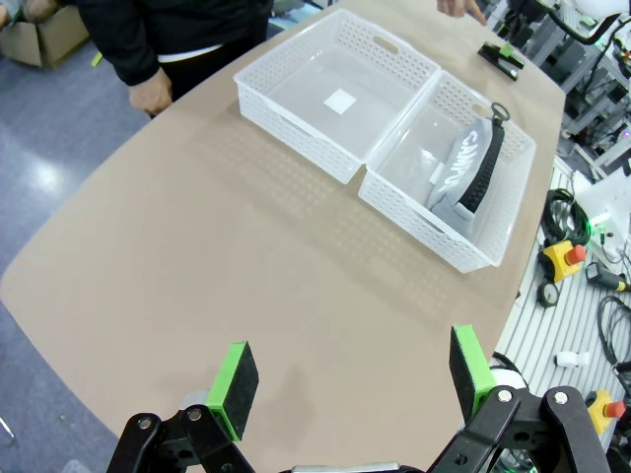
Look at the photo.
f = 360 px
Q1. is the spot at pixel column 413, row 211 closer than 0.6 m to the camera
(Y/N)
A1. Y.

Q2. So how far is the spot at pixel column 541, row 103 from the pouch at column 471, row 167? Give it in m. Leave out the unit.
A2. 0.48

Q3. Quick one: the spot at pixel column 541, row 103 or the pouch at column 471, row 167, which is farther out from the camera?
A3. spot at pixel column 541, row 103

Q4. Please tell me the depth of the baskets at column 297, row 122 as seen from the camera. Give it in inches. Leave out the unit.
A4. 17

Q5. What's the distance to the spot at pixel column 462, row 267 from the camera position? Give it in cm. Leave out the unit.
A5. 47

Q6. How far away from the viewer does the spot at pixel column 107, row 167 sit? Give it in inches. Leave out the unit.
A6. 17

